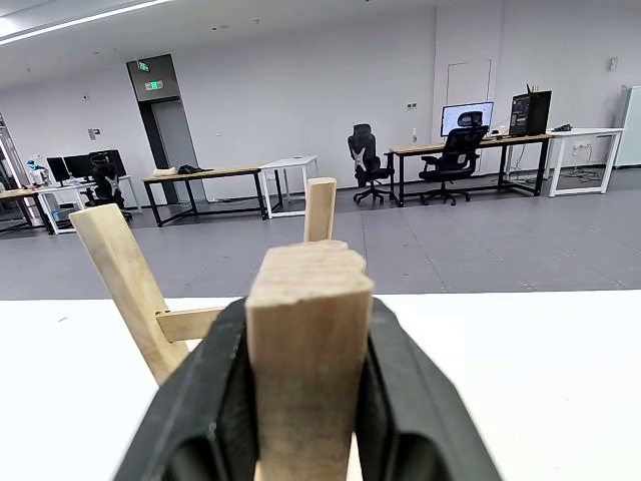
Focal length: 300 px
Work out how far point column 585, row 450 is from the camera's viewpoint. A rough figure will do. Answer: 23 cm
In this picture, how far from the camera is point column 367, row 322? A rough figure will do. Answer: 6 cm
Is point column 299, row 377 farther from the camera than point column 521, row 313, or is it the other way around? Answer: point column 521, row 313
